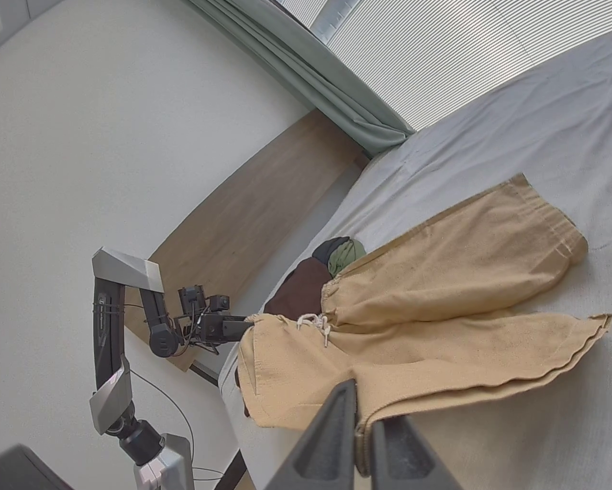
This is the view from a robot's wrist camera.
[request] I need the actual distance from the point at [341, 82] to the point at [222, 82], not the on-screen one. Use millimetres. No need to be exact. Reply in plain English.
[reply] The distance is about 651 mm.
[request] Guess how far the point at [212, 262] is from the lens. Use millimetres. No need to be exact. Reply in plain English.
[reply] Roughly 1046 mm.
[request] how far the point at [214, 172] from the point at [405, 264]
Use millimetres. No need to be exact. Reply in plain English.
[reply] Around 1044 mm.
